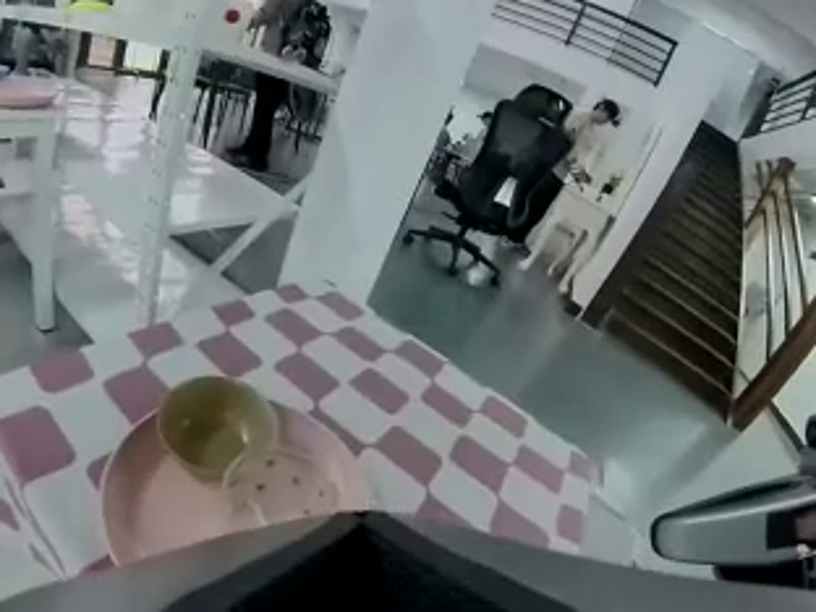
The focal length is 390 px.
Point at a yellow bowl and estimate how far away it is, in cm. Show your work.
Location: (213, 419)
Edge pixels: (171, 451), (258, 394)
Size in pixels = sqrt((258 - 171)**2 + (451 - 394)**2) = 104 px
Actual size ~ 10.6 cm
Distance from the camera = focal length * actual size / size in pixels = 390 * 10.6 / 104 = 39.8 cm
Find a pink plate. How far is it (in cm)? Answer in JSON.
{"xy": [155, 508], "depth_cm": 31.2}
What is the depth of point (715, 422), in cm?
202.9
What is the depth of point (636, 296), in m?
2.557
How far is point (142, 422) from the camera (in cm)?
34.7
